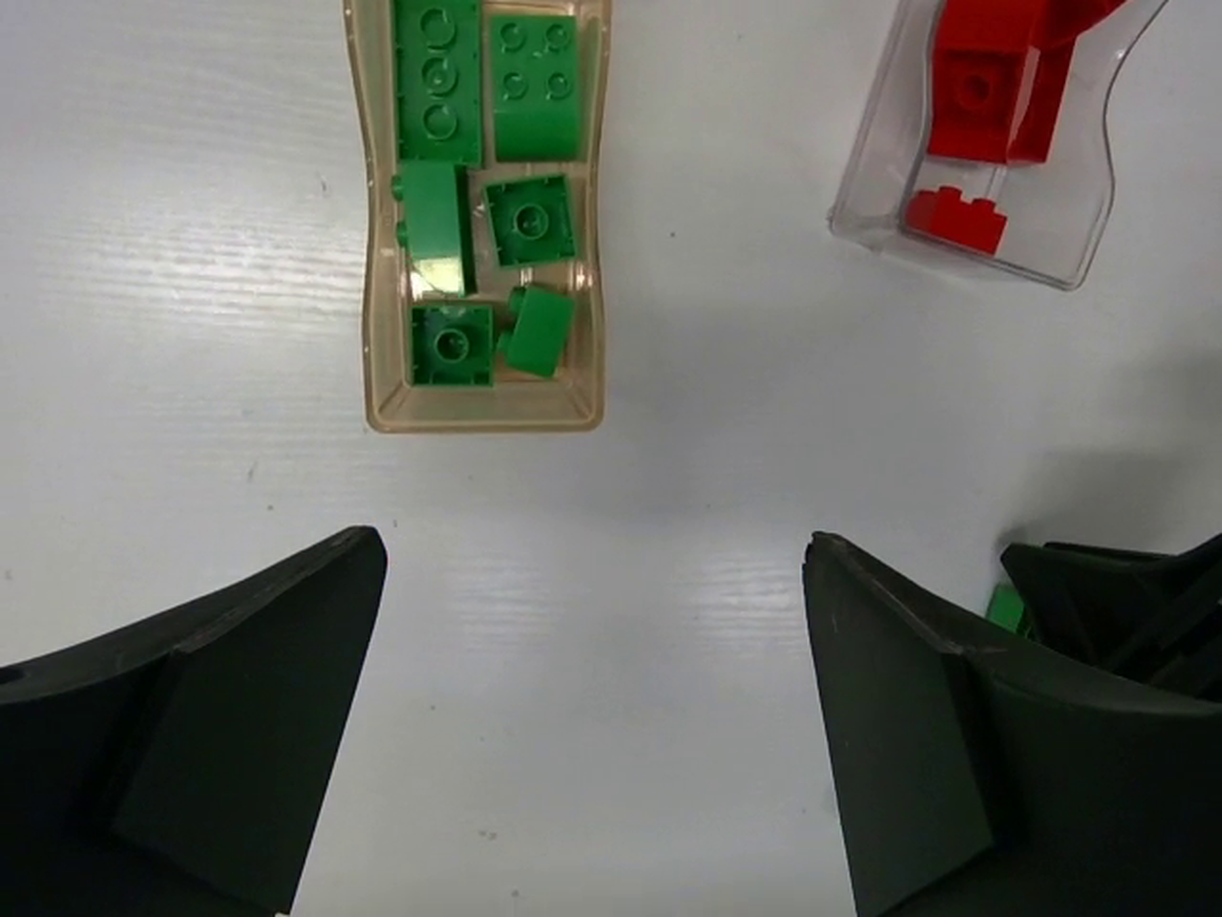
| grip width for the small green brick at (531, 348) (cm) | 2.0 |
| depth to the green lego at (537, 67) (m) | 0.268 |
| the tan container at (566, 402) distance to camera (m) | 0.283 |
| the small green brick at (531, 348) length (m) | 0.031 |
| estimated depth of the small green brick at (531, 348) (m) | 0.283 |
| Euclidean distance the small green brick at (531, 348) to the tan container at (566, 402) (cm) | 2.4 |
